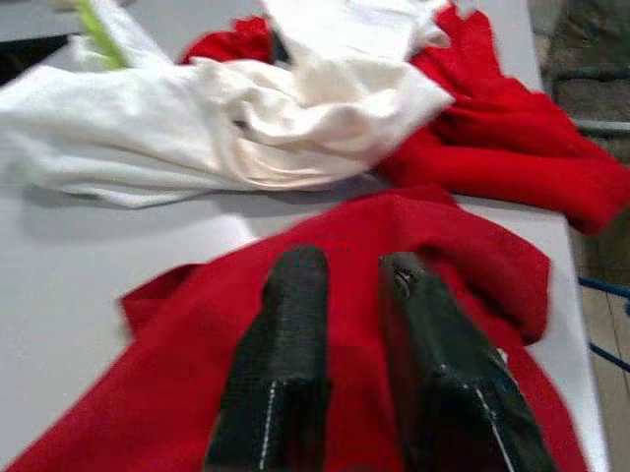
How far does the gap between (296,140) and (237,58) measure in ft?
0.639

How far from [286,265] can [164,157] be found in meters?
0.270

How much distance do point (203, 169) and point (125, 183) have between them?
0.076 m

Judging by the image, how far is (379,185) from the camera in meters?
0.303

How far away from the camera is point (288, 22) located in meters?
0.366

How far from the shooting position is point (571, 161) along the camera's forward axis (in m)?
0.268

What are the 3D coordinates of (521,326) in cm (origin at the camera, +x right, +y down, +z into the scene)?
(9.8, 4.2, 19.1)

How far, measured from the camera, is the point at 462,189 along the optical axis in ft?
0.905

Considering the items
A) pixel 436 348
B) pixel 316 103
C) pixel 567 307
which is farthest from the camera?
pixel 316 103

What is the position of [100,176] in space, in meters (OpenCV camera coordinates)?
(-0.183, -0.054, 0.335)

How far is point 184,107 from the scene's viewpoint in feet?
1.025

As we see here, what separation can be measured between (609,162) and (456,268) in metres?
0.175

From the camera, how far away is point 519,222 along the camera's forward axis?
0.257m

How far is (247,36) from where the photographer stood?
408 mm

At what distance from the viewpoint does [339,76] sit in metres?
0.293

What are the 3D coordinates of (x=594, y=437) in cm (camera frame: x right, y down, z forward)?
(11.9, 8.5, 17.0)

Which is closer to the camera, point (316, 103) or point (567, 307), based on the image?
point (567, 307)

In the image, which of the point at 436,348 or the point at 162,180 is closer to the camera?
the point at 436,348

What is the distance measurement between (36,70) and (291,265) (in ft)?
1.367

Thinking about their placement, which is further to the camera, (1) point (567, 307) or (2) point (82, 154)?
(2) point (82, 154)

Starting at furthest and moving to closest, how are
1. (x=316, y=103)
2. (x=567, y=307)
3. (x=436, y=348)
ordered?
(x=316, y=103) > (x=567, y=307) > (x=436, y=348)

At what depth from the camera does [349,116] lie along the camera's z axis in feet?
0.838

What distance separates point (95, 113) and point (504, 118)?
1.015 ft
